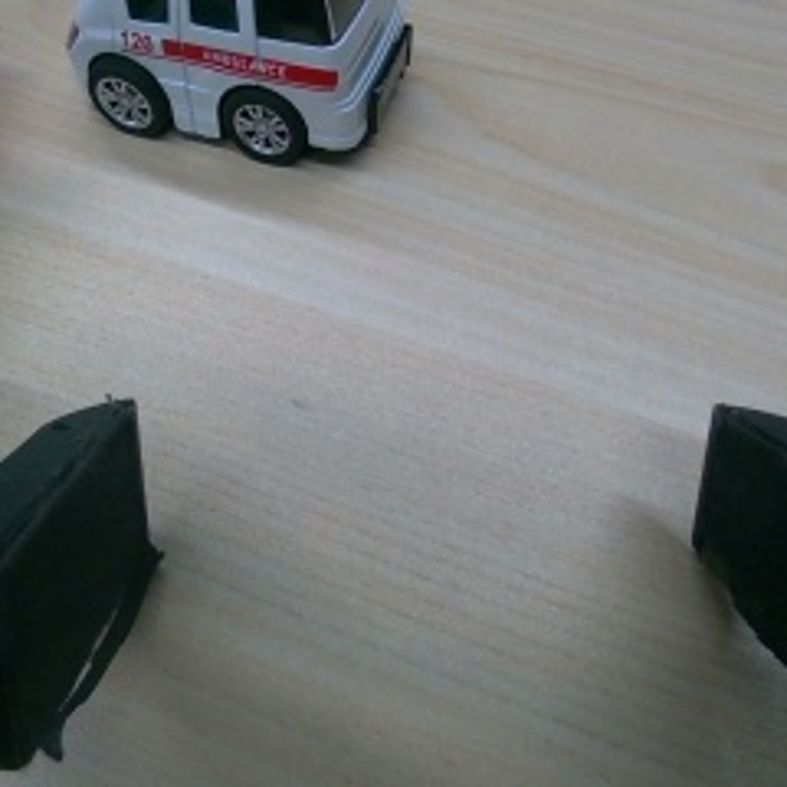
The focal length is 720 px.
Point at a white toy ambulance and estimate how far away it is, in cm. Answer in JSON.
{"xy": [260, 73], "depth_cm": 12.5}
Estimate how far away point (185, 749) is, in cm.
9.0
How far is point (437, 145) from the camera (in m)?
0.144
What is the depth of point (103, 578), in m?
0.077
